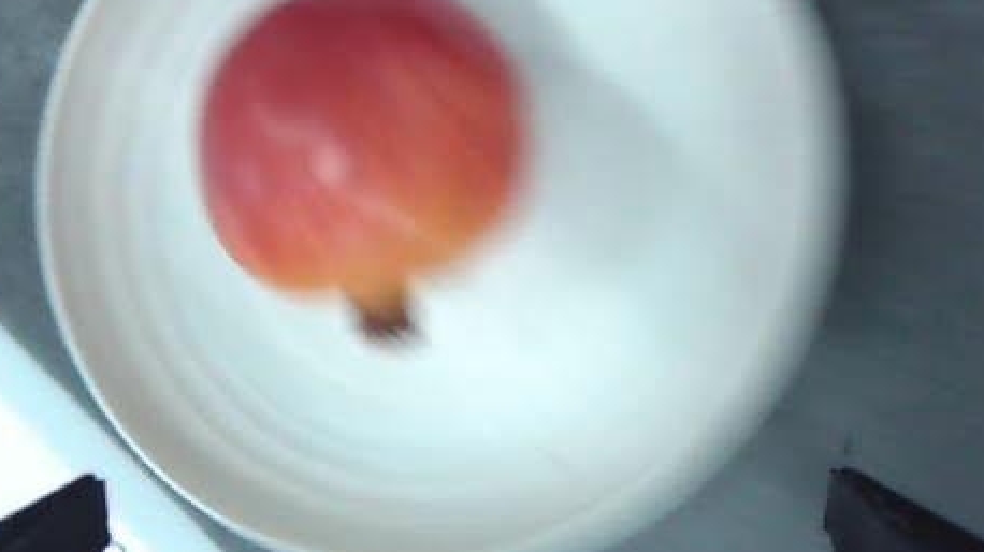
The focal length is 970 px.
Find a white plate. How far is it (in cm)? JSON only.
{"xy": [604, 351], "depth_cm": 25.8}
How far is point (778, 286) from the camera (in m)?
0.24
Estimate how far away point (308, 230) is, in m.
0.20
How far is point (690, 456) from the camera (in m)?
0.25
